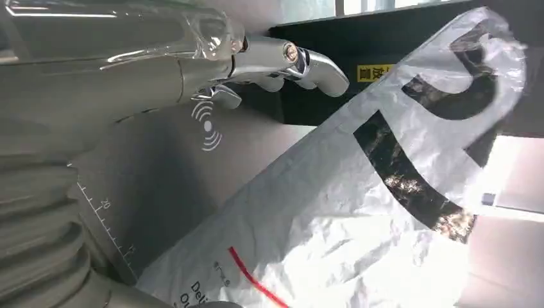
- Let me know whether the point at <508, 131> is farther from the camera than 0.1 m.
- yes
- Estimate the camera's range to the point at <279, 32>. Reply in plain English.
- It's roughly 0.369 m from the lens.
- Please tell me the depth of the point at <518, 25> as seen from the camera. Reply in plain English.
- About 0.238 m from the camera.
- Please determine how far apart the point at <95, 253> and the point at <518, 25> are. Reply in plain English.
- approx 0.391 m
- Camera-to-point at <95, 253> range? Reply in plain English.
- Roughly 0.195 m.
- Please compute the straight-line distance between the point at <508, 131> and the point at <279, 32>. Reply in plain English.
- Best guess: 0.288 m.
